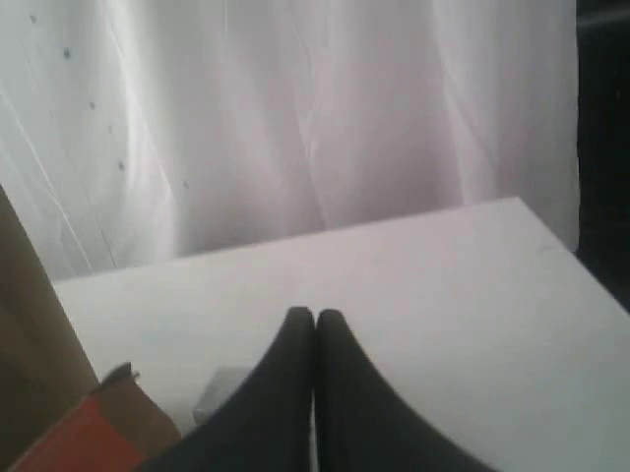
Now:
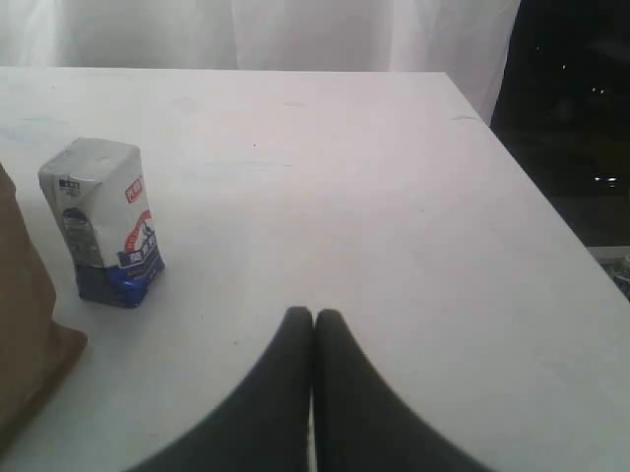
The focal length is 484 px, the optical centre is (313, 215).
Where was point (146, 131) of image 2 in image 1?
[257, 311]
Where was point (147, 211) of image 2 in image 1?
hidden
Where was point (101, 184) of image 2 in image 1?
hidden
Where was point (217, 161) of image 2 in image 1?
hidden
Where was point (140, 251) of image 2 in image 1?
hidden
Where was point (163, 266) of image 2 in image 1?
hidden
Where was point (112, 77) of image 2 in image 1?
[222, 259]
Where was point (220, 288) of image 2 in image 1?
out of view
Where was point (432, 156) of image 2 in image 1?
[522, 298]
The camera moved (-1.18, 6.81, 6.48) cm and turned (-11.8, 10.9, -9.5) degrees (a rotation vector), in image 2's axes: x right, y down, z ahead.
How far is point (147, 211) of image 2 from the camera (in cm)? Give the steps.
In image 1: hidden, so can't triangulate
Depth ~ 32.8 cm
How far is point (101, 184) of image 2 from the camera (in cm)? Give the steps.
In image 1: hidden, so can't triangulate
Depth ~ 28.3 cm
